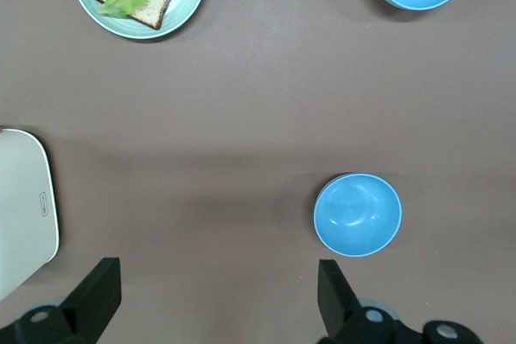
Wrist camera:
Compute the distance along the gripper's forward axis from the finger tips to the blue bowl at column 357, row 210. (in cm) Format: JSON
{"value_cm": 38.2}
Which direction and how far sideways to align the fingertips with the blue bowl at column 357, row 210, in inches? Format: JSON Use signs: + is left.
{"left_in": -7.9}
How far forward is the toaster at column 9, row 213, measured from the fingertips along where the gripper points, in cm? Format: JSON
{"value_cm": 27.2}
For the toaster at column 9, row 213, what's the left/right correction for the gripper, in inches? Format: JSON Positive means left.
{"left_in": 11.8}
